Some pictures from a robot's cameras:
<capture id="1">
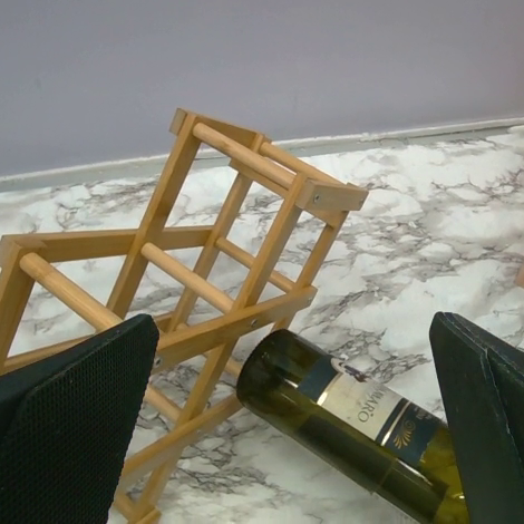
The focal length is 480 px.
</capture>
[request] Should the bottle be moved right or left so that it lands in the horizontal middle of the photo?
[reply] Left.
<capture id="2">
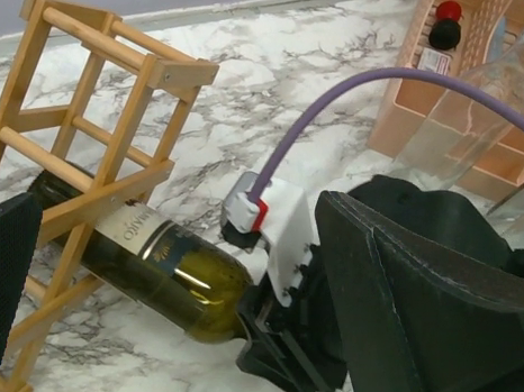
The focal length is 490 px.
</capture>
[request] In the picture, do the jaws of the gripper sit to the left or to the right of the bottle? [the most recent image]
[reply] Right.
